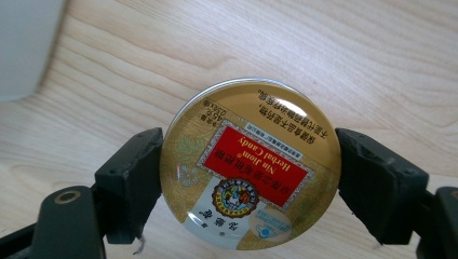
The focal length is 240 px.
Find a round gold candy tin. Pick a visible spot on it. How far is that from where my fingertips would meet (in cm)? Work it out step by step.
Where the fingertips would meet: at (247, 143), depth: about 11.2 cm
Round gold candy tin: at (250, 172), depth: about 7.5 cm
Ahead = object depth - fingertip depth = 7.5 - 11.2 = -3.7 cm
Right of the fingertips: about -0.2 cm
Down from the fingertips: about 0.7 cm
Straight-line distance = sqrt(ahead^2 + right^2 + down^2) = sqrt((-3.7)^2 + (-0.2)^2 + 0.7^2) = 3.8 cm
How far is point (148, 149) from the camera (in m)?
0.076
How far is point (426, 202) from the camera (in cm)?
6.2
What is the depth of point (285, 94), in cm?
7.0
